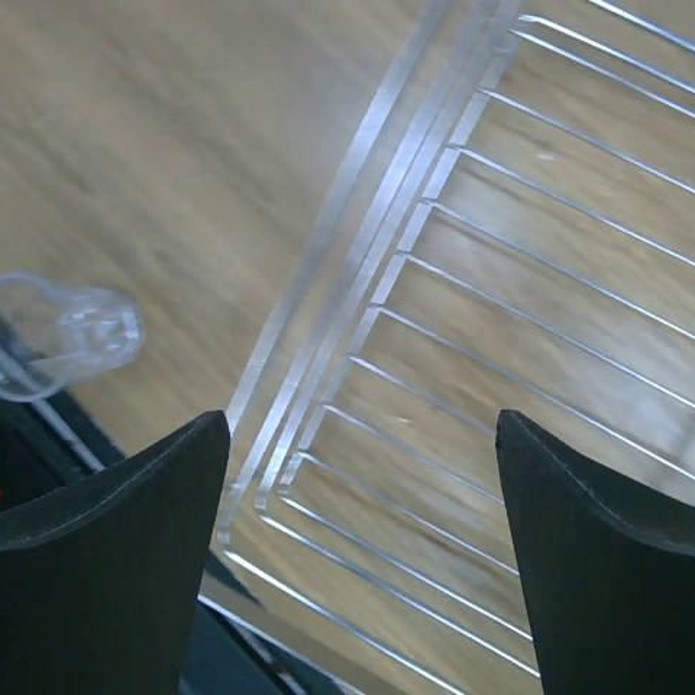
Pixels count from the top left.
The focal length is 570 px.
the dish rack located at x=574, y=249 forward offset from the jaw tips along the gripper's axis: 15.6 cm
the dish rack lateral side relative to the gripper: right
